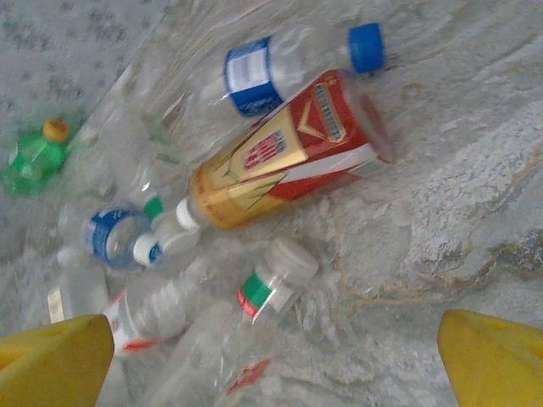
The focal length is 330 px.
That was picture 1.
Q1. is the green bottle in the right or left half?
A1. left

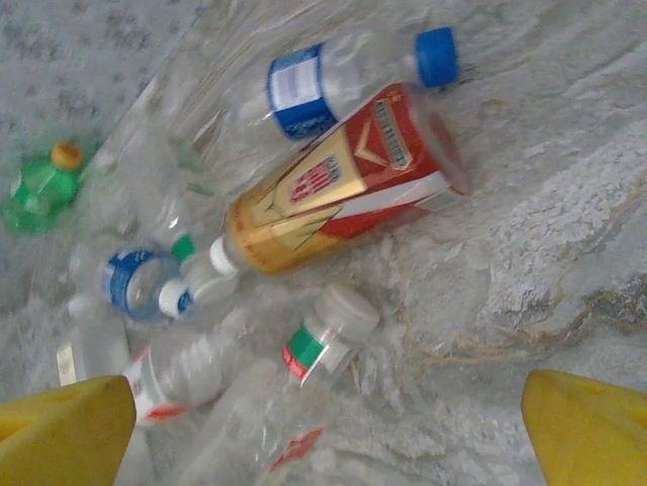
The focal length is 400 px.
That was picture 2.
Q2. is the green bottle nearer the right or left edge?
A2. left

